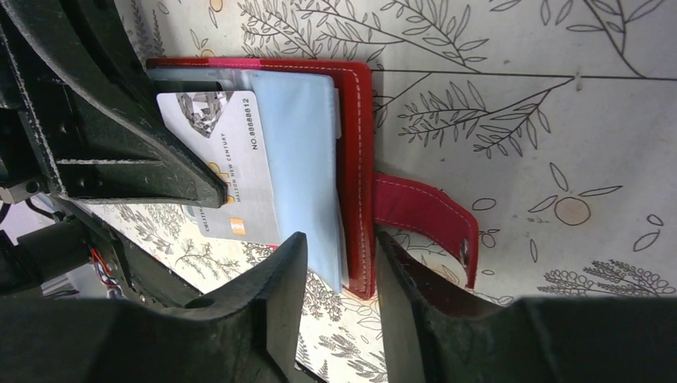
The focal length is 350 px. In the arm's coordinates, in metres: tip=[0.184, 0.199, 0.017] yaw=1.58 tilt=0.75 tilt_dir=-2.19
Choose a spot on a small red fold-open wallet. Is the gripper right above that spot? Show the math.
Small red fold-open wallet: at (384, 199)
Going straight down, the gripper lands at: (343, 235)
Offset right in the picture ≈ 0.016 m
Offset up in the picture ≈ 0.020 m
Picture right, in the arm's axes = (cos(yaw), sin(yaw)) = (cos(1.58), sin(1.58)) = (-0.009, 1.000)
Picture up, in the arm's axes = (-sin(yaw), cos(yaw)) = (-1.000, -0.009)
Move = offset right * picture right + offset up * picture up = 0.016 * (-0.009, 1.000) + 0.020 * (-1.000, -0.009) = (-0.020, 0.016) m
Target = tip + move = (0.184, 0.199) + (-0.020, 0.016) = (0.164, 0.215) m
Distance to move = sqrt((-0.020)^2 + 0.016^2) = 0.026 m
Lined up (within 0.02 m)? 0.026 >= 0.02, so no
